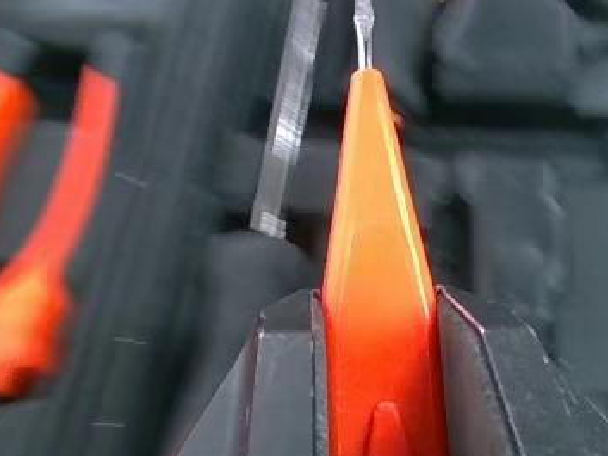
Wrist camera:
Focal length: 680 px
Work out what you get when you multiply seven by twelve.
Seven times twelve is eighty-four.
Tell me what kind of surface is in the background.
The background is a dark, moulded surface with recesses, like the inside of a tool case.
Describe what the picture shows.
A gripper's two dark jaws hold a tapered orange handle with a thin metal tip, above a blurry dark moulded tray with a metal strip and other orange items.
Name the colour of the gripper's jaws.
Dark grey
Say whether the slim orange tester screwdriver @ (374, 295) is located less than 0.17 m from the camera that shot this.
yes
